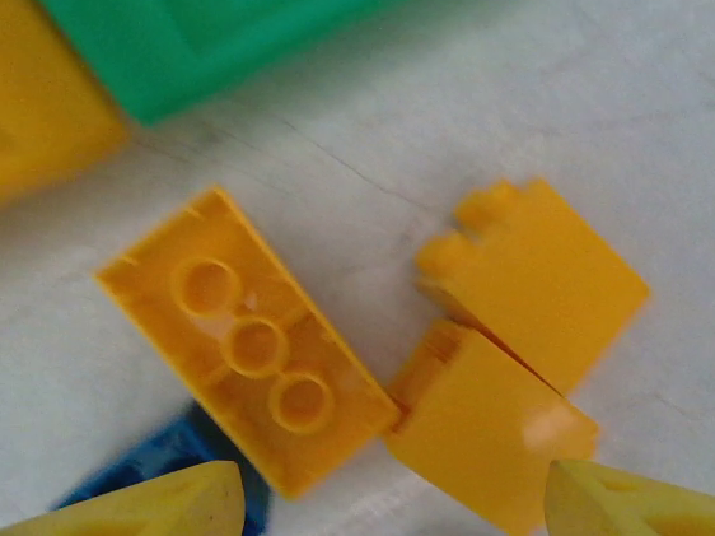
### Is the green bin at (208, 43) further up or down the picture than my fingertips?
up

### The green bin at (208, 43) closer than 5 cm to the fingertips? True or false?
false

